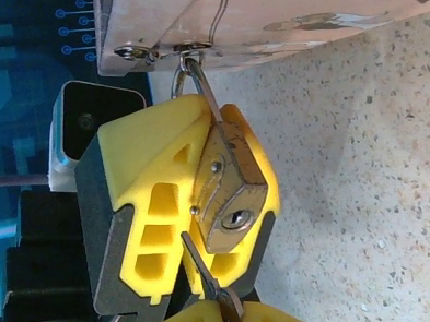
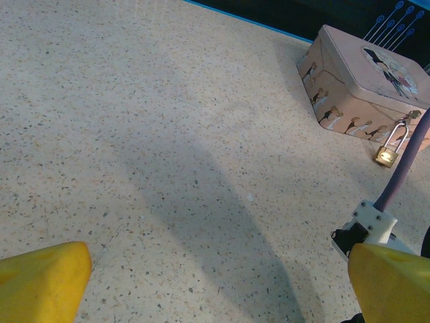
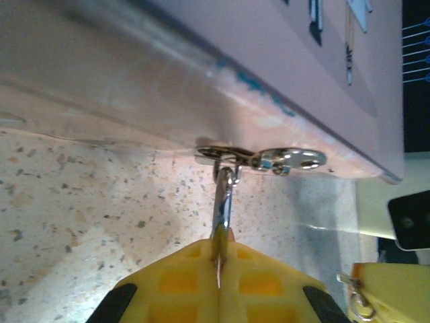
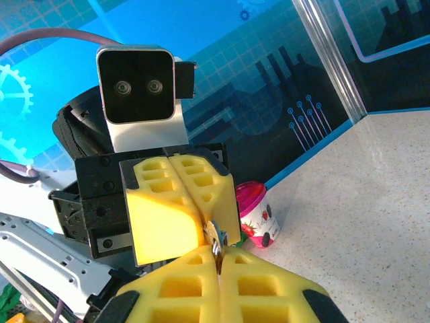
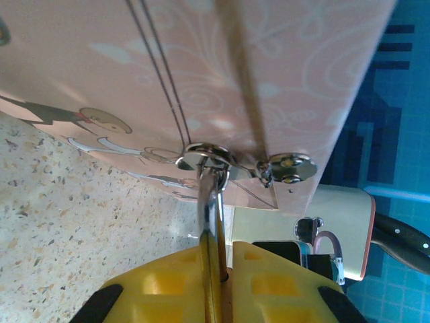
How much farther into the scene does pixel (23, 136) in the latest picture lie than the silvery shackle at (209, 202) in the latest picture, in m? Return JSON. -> {"estimate_m": 0.022}
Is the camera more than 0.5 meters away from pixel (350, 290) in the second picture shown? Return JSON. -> {"estimate": false}
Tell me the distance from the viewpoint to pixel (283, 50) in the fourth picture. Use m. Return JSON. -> {"estimate_m": 0.758}
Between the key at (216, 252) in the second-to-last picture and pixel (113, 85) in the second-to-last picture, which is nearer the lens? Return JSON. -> {"estimate": "key at (216, 252) in the second-to-last picture"}
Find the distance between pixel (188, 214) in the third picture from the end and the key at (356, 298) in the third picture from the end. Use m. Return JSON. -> {"estimate_m": 0.100}
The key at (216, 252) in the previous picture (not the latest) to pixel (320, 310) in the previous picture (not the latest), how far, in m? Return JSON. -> {"estimate_m": 0.036}
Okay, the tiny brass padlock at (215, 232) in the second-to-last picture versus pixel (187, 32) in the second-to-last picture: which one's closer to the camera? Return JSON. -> {"estimate": "tiny brass padlock at (215, 232) in the second-to-last picture"}
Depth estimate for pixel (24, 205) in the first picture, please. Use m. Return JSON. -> {"estimate_m": 0.171}
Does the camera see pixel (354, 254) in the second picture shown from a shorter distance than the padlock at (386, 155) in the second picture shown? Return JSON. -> {"estimate": true}
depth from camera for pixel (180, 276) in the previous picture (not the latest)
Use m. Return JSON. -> {"estimate_m": 0.072}
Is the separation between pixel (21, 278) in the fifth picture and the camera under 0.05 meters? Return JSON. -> {"estimate": false}
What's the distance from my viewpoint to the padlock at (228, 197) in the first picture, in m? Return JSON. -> {"estimate_m": 0.112}
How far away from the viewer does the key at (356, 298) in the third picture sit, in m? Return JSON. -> {"estimate_m": 0.138}
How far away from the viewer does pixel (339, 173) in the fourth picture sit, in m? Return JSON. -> {"estimate_m": 0.588}
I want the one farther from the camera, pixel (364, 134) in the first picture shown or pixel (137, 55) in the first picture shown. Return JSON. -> {"estimate": "pixel (364, 134) in the first picture shown"}
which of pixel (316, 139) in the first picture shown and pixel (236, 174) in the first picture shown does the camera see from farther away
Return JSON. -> {"estimate": "pixel (316, 139) in the first picture shown"}
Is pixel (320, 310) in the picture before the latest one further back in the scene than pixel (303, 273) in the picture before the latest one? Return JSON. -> {"estimate": false}
